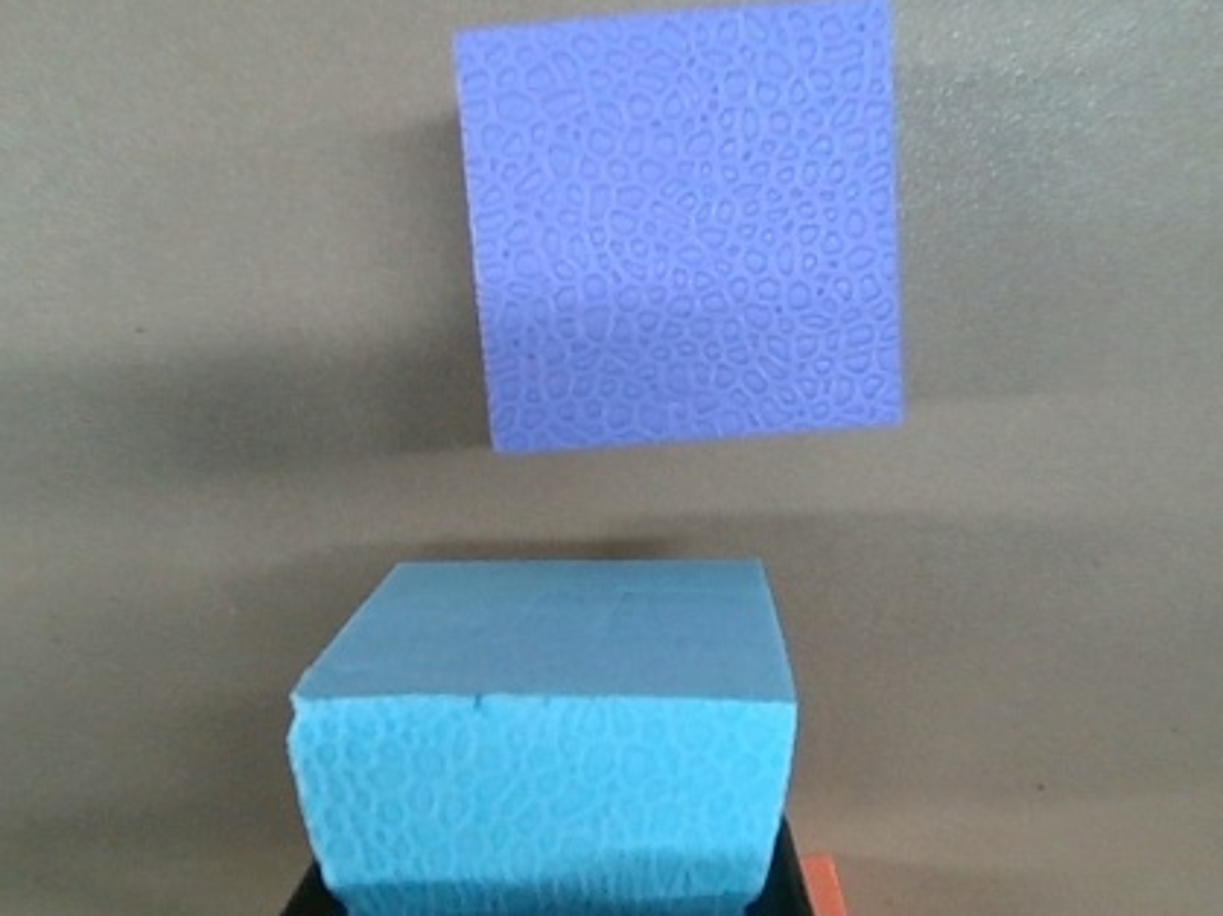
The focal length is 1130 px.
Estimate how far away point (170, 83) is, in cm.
20.5
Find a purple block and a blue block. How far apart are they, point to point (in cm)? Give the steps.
Purple block: at (684, 223), depth ≈ 14.9 cm
Blue block: at (544, 768), depth ≈ 12.9 cm
Difference in the image plane ≈ 6.9 cm
Depth difference = 14.9 − 12.9 = 2.0 cm
Distance = √(difference in the image plane² + depth difference²) = √(6.9² + 2.0²) = 7.2 cm
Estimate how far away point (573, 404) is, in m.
0.15
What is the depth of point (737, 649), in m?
0.14
